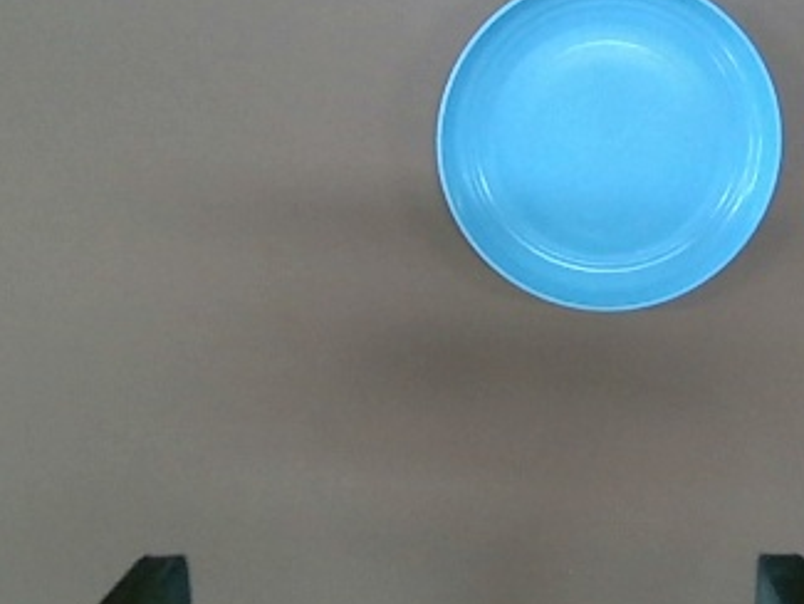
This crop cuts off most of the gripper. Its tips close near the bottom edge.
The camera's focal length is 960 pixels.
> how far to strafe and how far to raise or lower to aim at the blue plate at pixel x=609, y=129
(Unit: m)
Right 0.052 meters, up 0.076 meters.
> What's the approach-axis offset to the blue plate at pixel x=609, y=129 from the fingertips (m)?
About 0.411 meters.
